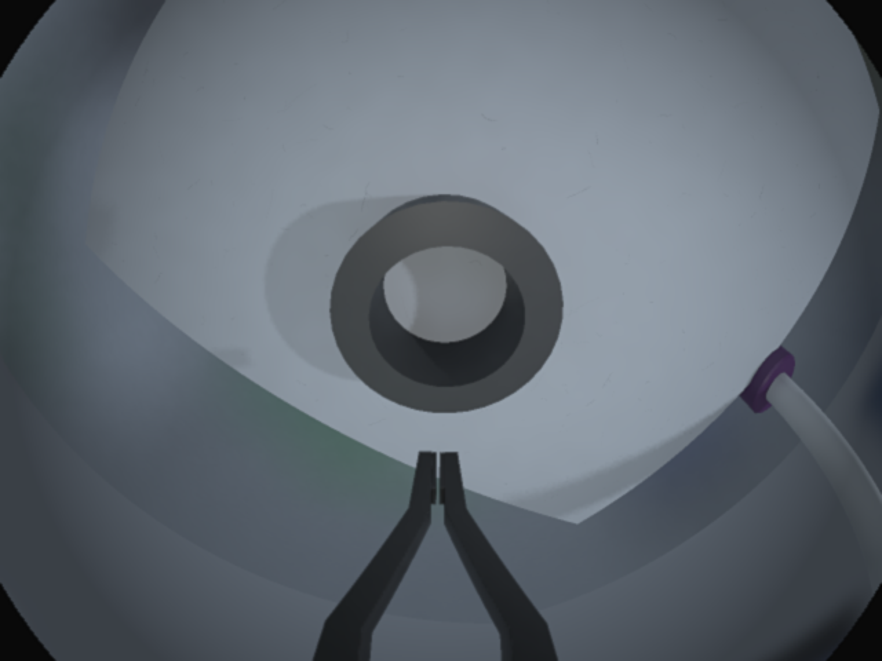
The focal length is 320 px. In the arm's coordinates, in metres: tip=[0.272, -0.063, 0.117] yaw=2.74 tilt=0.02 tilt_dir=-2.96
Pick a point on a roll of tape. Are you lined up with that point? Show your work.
Roll of tape: at (458, 362)
Spot straight below the gripper: (437, 324)
Error right in the picture ≈ 0.013 m
Error up in the picture ≈ -0.012 m
Picture right, in the arm's axes = (cos(yaw), sin(yaw)) = (cos(2.74), sin(2.74)) = (-0.920, 0.391)
Picture up, in the arm's axes = (-sin(yaw), cos(yaw)) = (-0.391, -0.920)
Move = error right × picture right + error up × picture up = 0.013 × (-0.920, 0.391) + (-0.012) × (-0.391, -0.920) = (-0.007, 0.016) m
New position = tip + move = (0.272, -0.063) + (-0.007, 0.016) = (0.265, -0.047) m
Length of the move = √((-0.007)² + 0.016²) = 0.017 m
Lined up (within 0.02 m)? 0.017 < 0.02, so yes
